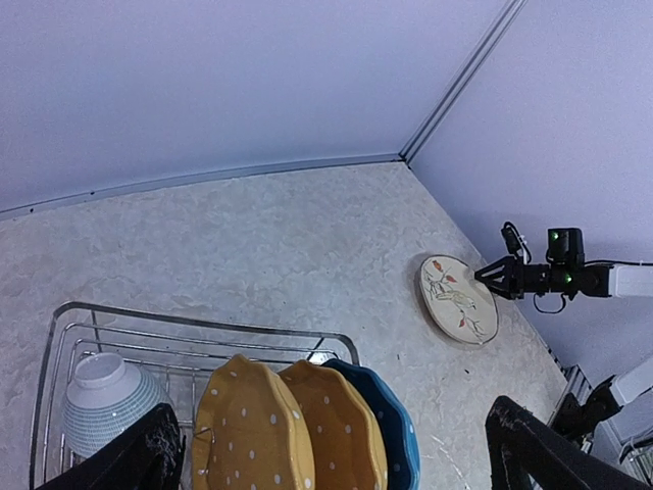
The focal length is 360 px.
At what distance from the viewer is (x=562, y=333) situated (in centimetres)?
75.3

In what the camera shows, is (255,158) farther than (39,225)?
Yes

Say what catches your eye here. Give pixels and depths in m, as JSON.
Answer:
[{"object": "striped bowl", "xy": [107, 403], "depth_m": 0.226}]

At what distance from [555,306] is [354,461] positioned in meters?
0.743

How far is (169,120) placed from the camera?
1.585 feet

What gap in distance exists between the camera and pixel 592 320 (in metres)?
0.687

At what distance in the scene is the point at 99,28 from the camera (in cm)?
30.4

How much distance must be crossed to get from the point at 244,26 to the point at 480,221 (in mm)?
715

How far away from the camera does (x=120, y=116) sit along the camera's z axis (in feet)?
1.387

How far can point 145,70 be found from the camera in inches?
15.39

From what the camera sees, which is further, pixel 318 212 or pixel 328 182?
pixel 328 182

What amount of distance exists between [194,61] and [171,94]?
58mm

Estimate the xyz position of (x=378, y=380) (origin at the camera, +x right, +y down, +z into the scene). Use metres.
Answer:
(0.041, 0.109, 0.279)

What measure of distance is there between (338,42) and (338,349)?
1.584 ft

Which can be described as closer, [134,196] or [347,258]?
[134,196]

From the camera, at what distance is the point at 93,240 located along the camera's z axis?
426 mm

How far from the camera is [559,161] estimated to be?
2.227 ft

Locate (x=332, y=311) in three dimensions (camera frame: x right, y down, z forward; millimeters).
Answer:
(7, 98, 531)
